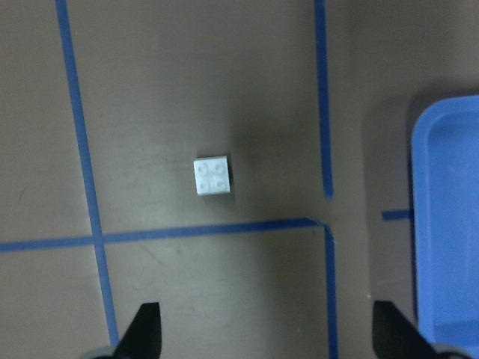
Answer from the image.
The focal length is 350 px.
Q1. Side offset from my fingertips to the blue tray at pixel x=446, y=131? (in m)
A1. To be in line with the blue tray, the fingertips should slide 0.185 metres to the right.

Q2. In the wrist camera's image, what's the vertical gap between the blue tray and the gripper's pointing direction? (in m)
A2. Viewed through the wrist-mounted camera, the blue tray is displaced vertically from the gripper's boresight by 0.087 metres up.

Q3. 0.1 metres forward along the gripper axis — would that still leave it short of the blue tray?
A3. Yes

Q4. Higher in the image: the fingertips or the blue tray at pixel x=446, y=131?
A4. The blue tray at pixel x=446, y=131 is higher in the image.

